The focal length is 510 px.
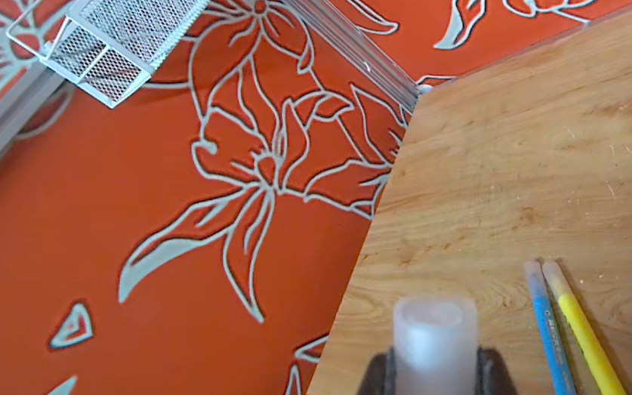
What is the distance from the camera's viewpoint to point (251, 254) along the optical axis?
0.72m

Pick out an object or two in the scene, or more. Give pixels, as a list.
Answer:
- clear pen cap [433,386]

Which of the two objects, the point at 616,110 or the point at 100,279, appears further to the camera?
the point at 100,279

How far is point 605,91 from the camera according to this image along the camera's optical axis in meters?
0.48

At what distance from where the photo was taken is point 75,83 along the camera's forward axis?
1.986 ft

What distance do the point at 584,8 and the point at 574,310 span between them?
14.76 inches

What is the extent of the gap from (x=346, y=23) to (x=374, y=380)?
770mm

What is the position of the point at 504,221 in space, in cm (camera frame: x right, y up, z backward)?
(20.1, -2.5, -52.6)

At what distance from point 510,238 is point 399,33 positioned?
0.39 metres

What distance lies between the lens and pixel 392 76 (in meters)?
0.85

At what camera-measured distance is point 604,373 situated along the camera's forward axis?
0.36 m

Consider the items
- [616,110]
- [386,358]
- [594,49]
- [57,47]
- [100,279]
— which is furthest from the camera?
[100,279]

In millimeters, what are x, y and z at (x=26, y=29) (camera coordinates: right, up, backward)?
(-309, 179, -624)

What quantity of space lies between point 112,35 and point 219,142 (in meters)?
0.23

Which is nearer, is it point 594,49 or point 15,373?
point 594,49

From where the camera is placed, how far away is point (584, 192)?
45.2 cm

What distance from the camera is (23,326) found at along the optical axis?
1.989 ft

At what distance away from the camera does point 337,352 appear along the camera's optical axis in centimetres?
67.0
